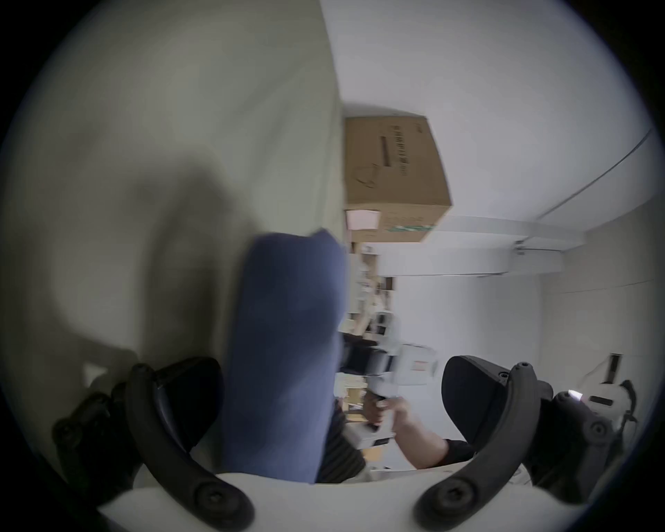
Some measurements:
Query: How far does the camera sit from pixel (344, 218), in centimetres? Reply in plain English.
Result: Relative to the camera, pixel (344, 218) sits at a depth of 87.4 centimetres.
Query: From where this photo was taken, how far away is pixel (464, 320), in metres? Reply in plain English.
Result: The z-distance from the camera to pixel (464, 320) is 3.032 metres.
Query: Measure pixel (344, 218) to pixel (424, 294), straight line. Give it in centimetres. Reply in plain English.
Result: The straight-line distance between pixel (344, 218) and pixel (424, 294) is 290.0 centimetres.
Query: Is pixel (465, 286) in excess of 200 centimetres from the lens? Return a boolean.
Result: True
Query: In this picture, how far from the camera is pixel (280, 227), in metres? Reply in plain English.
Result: The z-distance from the camera to pixel (280, 227) is 0.170 metres.
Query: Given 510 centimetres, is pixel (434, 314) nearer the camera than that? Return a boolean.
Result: True
